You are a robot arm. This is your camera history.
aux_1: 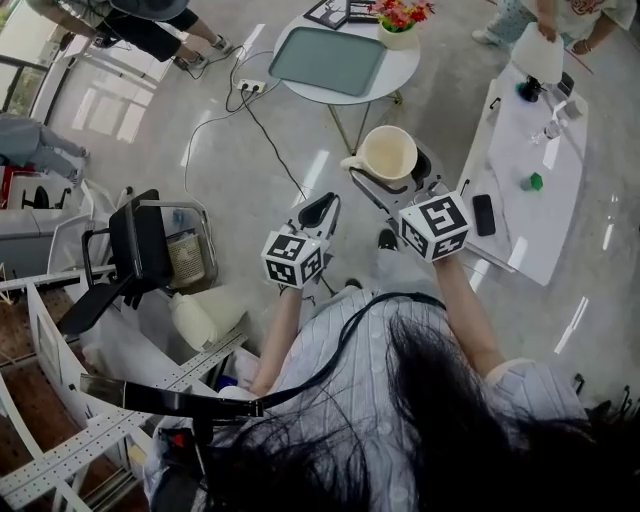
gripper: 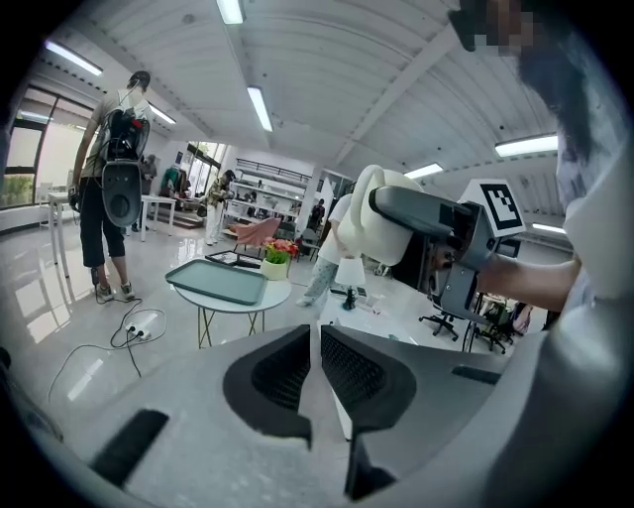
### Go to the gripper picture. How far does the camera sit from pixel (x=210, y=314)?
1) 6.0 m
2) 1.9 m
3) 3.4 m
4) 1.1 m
4

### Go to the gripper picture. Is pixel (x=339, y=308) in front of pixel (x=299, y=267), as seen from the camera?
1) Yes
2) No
1

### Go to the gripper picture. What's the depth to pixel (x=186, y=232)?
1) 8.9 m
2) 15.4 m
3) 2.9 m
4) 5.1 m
3

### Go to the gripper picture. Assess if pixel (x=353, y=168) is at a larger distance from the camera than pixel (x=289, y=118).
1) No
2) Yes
2

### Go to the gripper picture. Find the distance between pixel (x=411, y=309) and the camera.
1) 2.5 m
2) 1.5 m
1

